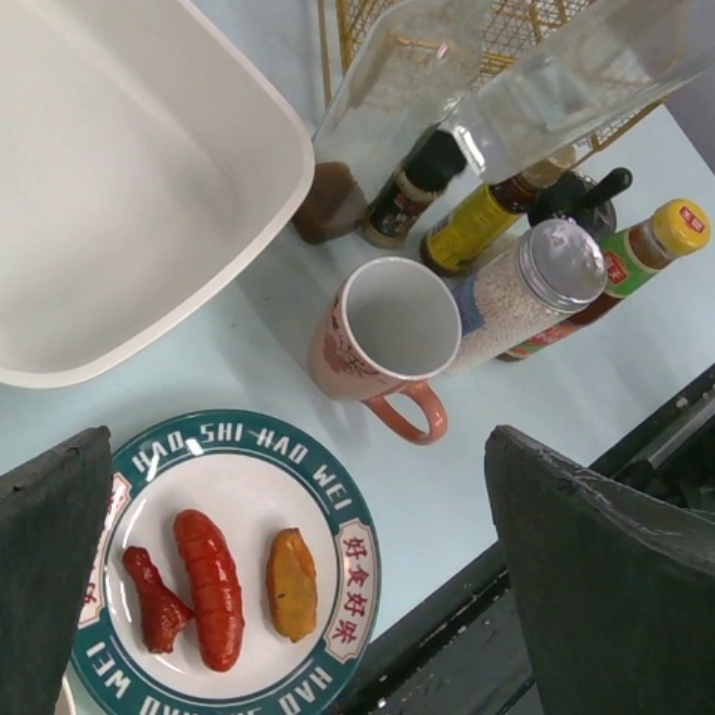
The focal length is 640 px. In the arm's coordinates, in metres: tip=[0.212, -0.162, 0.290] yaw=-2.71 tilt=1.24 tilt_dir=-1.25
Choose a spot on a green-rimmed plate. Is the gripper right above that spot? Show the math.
Green-rimmed plate: pixel (222, 462)
Going straight down, the gripper lands at: (166, 537)
Error right in the picture ≈ 0.033 m
Error up in the picture ≈ 0.048 m
Picture right, in the arm's axes = (cos(yaw), sin(yaw)) = (cos(-2.71), sin(-2.71)) = (-0.908, -0.418)
Picture up, in the arm's axes = (-sin(yaw), cos(yaw)) = (0.418, -0.908)
Move = error right · picture right + error up · picture up = 0.033 · (-0.908, -0.418) + 0.048 · (0.418, -0.908) = (-0.010, -0.057) m
New position = tip + move = (0.212, -0.162) + (-0.010, -0.057) = (0.202, -0.219) m
Length of the move = √((-0.010)² + (-0.057)²) = 0.058 m
Lined up (within 0.02 m)? 0.058 ≥ 0.02, so no
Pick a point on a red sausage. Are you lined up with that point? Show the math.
Red sausage: pixel (200, 539)
Going straight down, the gripper lands at: (166, 537)
Error right in the picture ≈ 0.018 m
Error up in the picture ≈ -0.003 m
Picture right, in the arm's axes = (cos(yaw), sin(yaw)) = (cos(-2.71), sin(-2.71)) = (-0.908, -0.418)
Picture up, in the arm's axes = (-sin(yaw), cos(yaw)) = (0.418, -0.908)
Move = error right · picture right + error up · picture up = 0.018 · (-0.908, -0.418) + (-0.003) · (0.418, -0.908) = (-0.018, -0.005) m
New position = tip + move = (0.212, -0.162) + (-0.018, -0.005) = (0.194, -0.167) m
Length of the move = √((-0.018)² + (-0.005)²) = 0.019 m
Lined up (within 0.02 m)? 0.019 < 0.02, so yes
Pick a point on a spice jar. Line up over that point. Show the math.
Spice jar: pixel (542, 279)
Going straight down, the gripper lands at: (166, 537)
Error right in the picture ≈ 0.200 m
Error up in the picture ≈ 0.145 m
Picture right, in the arm's axes = (cos(yaw), sin(yaw)) = (cos(-2.71), sin(-2.71)) = (-0.908, -0.418)
Picture up, in the arm's axes = (-sin(yaw), cos(yaw)) = (0.418, -0.908)
Move = error right · picture right + error up · picture up = 0.200 · (-0.908, -0.418) + 0.145 · (0.418, -0.908) = (-0.121, -0.215) m
New position = tip + move = (0.212, -0.162) + (-0.121, -0.215) = (0.091, -0.377) m
Length of the move = √((-0.121)² + (-0.215)²) = 0.247 m
Lined up before moving (within 0.02 m)? 0.247 ≥ 0.02, so no
